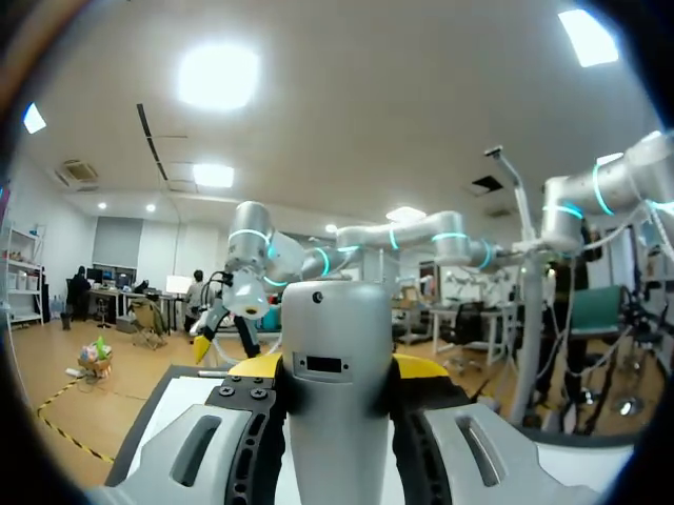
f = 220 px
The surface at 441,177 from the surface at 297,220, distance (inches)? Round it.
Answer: They're about 119 inches apart.
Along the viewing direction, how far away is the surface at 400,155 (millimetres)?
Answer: Maybe 2439 millimetres.
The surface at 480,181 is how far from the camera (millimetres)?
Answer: Close to 2755 millimetres.
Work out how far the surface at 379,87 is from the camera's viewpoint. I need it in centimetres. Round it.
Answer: Looks like 143 centimetres.
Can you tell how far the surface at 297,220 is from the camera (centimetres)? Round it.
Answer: 466 centimetres.
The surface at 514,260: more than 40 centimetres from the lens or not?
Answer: yep
